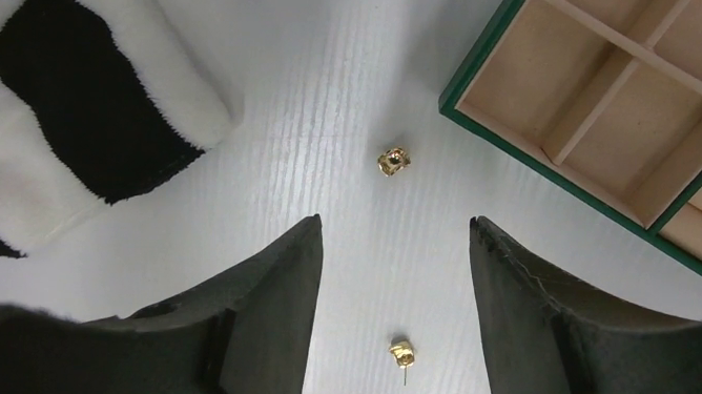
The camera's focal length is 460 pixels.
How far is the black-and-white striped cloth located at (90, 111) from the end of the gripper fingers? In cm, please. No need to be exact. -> 13
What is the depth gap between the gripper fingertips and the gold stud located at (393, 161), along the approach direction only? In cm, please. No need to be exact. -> 4
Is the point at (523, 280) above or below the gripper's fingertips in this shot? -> below
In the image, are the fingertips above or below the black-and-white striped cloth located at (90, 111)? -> below
